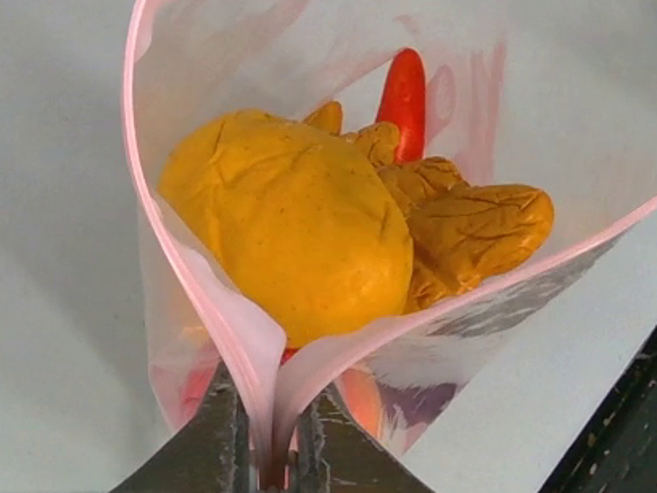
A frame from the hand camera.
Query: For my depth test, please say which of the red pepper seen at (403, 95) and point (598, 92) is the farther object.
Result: It's point (598, 92).
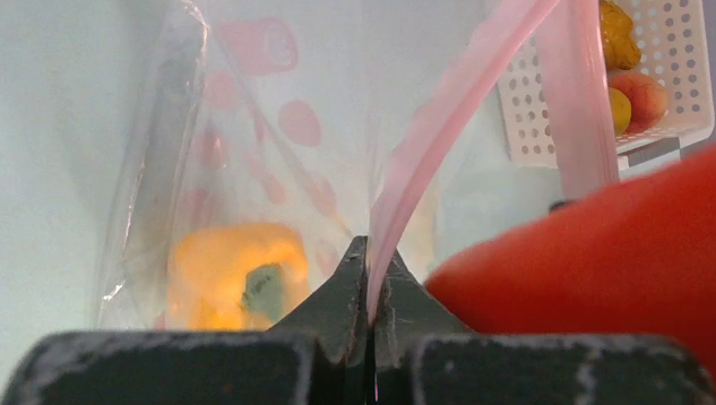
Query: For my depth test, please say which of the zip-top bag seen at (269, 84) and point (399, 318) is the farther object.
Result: It's the zip-top bag seen at (269, 84).
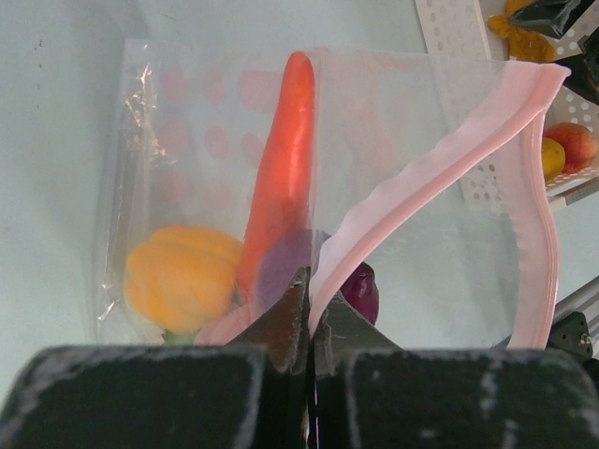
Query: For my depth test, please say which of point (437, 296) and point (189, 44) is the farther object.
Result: It's point (437, 296).
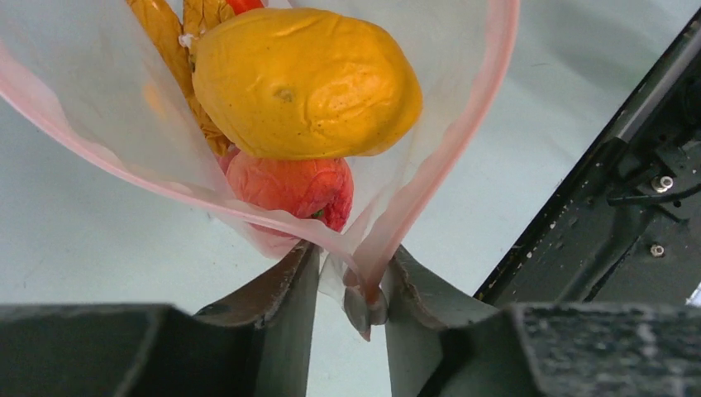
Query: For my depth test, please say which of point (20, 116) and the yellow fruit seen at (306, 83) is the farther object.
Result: It's point (20, 116).
